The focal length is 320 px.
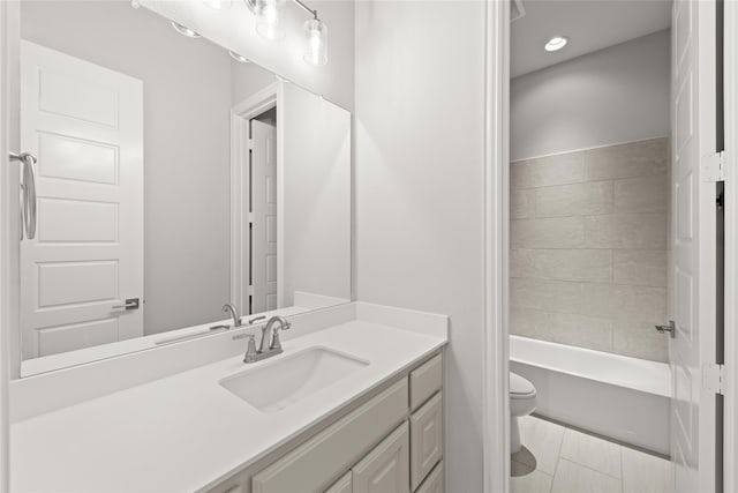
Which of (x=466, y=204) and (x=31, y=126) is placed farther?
(x=466, y=204)

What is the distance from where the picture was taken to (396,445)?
1.04m

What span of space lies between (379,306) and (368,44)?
1.34m

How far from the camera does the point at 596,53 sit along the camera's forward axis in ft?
8.05

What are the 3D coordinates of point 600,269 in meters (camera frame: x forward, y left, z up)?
(2.41, -1.72, -0.17)

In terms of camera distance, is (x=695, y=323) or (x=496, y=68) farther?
(x=496, y=68)

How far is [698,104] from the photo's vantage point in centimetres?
104

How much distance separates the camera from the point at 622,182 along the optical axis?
92.4 inches

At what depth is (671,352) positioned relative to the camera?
5.24 feet

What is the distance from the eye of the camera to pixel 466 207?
135 cm

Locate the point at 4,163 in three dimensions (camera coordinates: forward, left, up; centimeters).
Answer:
(30, 33, 8)

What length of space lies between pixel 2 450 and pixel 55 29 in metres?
1.02

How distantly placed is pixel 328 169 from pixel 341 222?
27 cm

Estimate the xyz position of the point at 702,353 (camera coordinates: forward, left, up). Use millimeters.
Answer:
(1000, -1033, -332)

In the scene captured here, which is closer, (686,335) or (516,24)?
(686,335)

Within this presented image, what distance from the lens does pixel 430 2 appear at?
1.44 m

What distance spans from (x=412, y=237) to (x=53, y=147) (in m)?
1.21

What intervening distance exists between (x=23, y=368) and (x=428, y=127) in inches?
59.7

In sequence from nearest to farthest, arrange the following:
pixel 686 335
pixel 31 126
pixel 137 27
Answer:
pixel 31 126
pixel 137 27
pixel 686 335

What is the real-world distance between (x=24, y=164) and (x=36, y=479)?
649mm

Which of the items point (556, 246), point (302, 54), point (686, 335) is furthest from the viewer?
point (556, 246)

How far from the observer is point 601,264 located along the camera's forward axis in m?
2.41

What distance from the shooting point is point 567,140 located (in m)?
2.58
